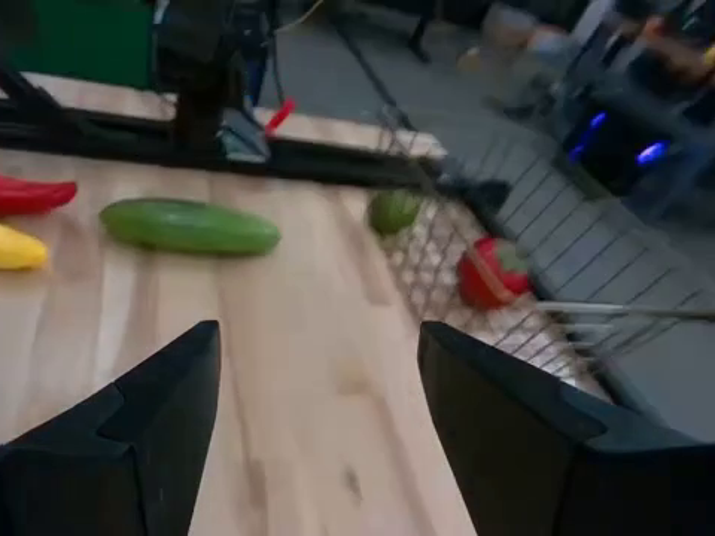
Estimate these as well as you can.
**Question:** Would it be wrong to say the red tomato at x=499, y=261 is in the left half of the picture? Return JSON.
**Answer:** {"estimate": "yes"}

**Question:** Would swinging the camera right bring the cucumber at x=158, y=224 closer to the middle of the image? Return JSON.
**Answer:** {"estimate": "no"}

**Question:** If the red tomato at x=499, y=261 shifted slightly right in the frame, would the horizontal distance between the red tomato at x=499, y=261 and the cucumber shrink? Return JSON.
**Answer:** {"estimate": "no"}

